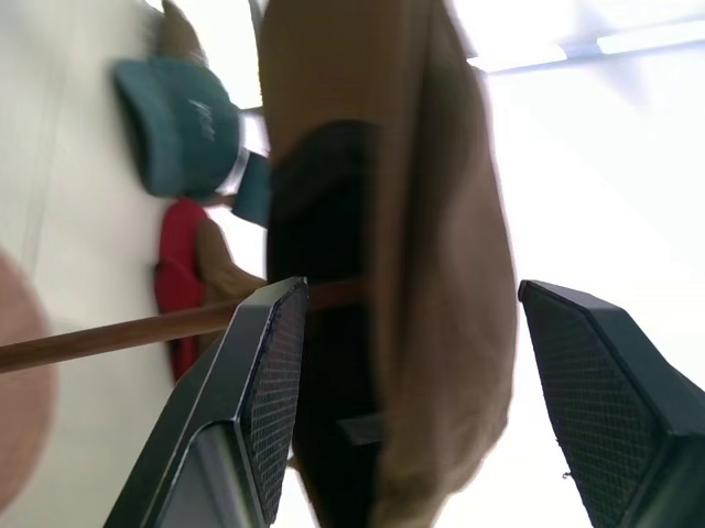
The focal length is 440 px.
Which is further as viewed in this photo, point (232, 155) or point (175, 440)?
point (232, 155)

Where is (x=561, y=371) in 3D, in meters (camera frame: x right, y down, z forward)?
(0.042, 0.021, 0.084)

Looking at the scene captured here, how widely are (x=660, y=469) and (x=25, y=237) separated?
1.198 feet

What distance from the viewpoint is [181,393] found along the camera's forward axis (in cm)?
6.4

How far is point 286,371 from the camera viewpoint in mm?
80

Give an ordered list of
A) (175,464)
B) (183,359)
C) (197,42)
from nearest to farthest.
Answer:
(175,464) < (183,359) < (197,42)

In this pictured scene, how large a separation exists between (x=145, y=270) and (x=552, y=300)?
495 millimetres

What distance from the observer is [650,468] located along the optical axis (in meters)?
0.06

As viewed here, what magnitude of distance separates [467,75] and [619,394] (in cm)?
7.9

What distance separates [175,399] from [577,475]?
7.1 centimetres

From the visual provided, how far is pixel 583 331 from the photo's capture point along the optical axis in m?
0.08

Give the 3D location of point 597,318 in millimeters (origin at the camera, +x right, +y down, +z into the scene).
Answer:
(43, 10, 74)

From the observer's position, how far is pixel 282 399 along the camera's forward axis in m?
0.08

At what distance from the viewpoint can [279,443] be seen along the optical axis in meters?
0.07

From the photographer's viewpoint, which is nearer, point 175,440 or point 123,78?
point 175,440

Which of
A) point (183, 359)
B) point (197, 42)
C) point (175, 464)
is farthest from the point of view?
point (197, 42)

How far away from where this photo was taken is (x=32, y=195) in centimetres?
32.3

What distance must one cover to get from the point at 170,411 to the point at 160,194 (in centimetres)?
53.8

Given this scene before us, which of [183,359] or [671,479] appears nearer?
[671,479]

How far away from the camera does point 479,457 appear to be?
0.371ft

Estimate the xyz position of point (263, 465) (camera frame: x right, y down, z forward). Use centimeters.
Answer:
(-1.3, 3.2, 6.8)

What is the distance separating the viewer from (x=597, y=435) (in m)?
0.07
